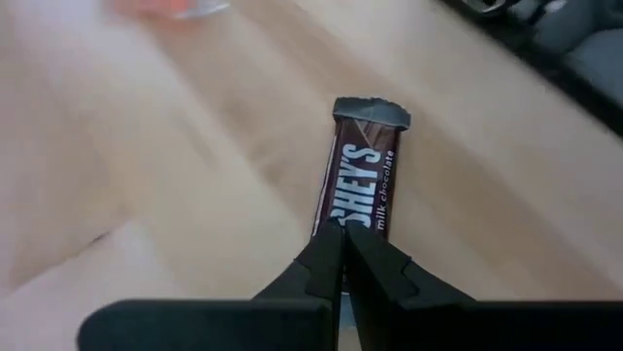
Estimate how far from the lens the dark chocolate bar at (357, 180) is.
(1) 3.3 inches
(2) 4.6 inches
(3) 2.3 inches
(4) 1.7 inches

2

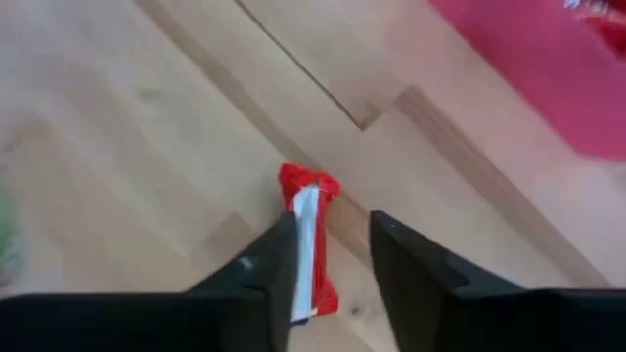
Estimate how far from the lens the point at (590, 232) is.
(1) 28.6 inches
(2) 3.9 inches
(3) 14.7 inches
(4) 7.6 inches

4

